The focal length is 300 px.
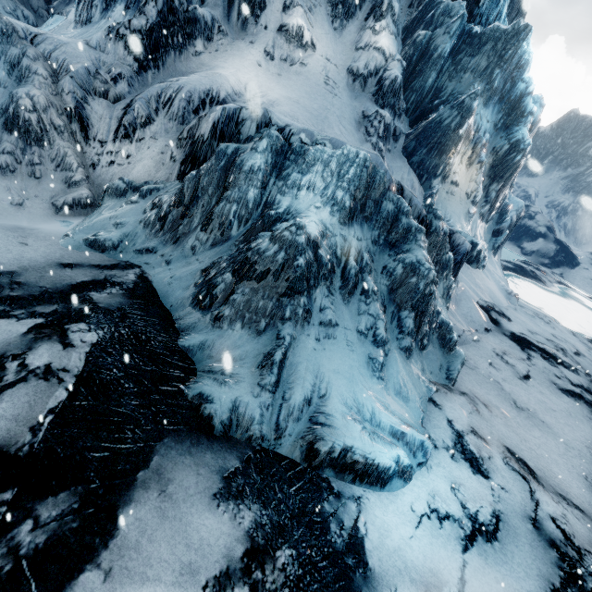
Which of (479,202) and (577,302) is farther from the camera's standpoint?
(577,302)

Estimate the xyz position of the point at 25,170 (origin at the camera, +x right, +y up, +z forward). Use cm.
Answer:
(-867, 402, 948)

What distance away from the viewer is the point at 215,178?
8.88m

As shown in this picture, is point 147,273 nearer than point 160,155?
Yes

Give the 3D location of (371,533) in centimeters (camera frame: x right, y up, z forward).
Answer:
(136, -429, 536)

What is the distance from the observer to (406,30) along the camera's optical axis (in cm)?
2092

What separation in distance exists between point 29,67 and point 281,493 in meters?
14.3

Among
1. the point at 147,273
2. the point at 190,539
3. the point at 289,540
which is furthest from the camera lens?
the point at 147,273

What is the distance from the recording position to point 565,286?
36375 millimetres

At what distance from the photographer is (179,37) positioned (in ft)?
43.0

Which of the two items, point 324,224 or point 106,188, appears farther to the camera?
point 106,188

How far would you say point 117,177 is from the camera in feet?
35.0

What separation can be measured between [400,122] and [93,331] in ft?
70.3

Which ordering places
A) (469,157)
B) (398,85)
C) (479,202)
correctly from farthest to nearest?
(479,202) > (469,157) > (398,85)

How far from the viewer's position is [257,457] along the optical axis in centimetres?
557

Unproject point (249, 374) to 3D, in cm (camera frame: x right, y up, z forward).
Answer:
(-102, -170, 644)

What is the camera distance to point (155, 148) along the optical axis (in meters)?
10.9

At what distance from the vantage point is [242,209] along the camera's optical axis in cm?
881

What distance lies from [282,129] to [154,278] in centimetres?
612

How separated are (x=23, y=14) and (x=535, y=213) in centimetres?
6319

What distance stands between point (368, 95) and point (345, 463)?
66.0 feet

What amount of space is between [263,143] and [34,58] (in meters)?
8.11

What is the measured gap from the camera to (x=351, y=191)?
8.88m
